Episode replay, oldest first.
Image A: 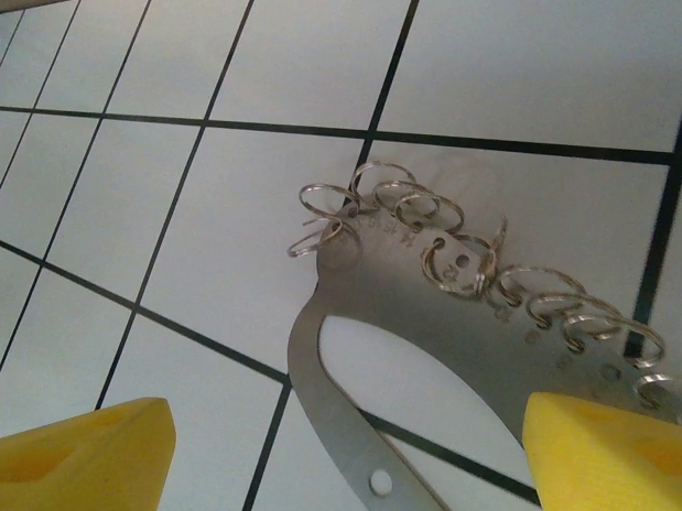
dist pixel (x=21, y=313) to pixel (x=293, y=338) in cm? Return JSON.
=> {"answer_cm": 20}
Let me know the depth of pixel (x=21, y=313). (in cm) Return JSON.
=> {"answer_cm": 26}
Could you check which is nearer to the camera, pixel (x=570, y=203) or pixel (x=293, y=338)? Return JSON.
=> {"answer": "pixel (x=570, y=203)"}
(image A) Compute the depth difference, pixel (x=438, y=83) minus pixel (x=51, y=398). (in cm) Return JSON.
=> {"answer_cm": -6}
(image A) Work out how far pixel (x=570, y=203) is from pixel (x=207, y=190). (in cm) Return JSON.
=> {"answer_cm": 16}
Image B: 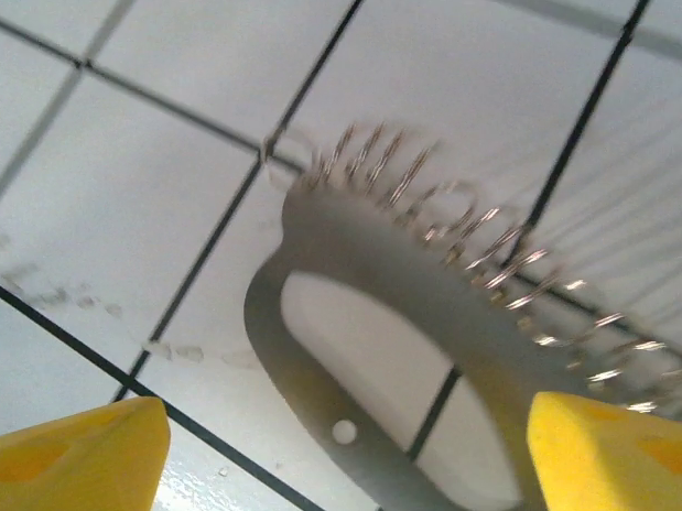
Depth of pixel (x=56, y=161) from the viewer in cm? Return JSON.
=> {"answer_cm": 18}
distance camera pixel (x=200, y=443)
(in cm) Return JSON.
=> {"answer_cm": 15}
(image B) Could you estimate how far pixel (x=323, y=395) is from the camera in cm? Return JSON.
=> {"answer_cm": 15}
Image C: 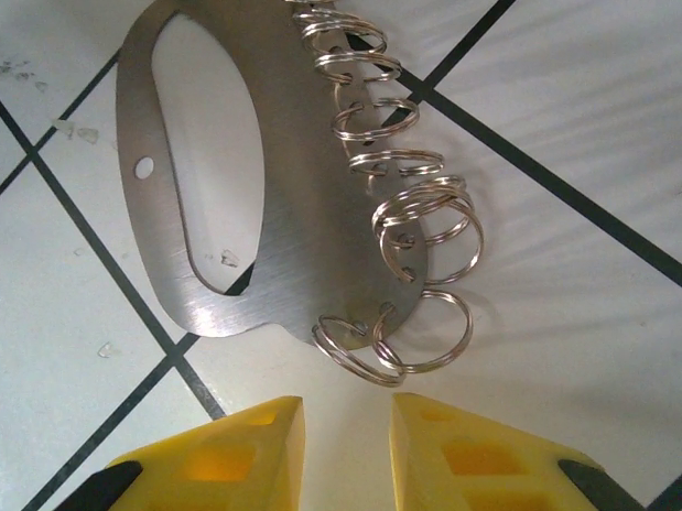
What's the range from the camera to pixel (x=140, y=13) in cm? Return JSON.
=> {"answer_cm": 16}
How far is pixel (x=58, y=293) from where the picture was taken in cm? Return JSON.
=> {"answer_cm": 14}
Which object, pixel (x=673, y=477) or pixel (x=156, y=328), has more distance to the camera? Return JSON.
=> {"answer": "pixel (x=156, y=328)"}
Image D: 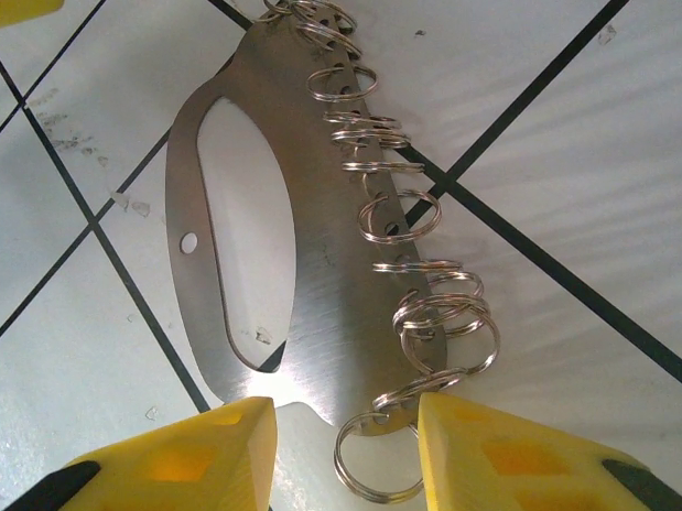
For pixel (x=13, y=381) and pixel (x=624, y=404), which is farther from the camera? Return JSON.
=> {"answer": "pixel (x=13, y=381)"}
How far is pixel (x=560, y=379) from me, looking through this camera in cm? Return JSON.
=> {"answer_cm": 10}
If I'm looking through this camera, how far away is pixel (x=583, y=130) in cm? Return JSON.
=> {"answer_cm": 11}
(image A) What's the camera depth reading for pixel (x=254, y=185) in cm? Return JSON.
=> {"answer_cm": 20}
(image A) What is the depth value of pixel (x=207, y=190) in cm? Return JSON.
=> {"answer_cm": 21}
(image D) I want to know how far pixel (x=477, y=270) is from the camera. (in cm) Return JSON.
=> {"answer_cm": 11}
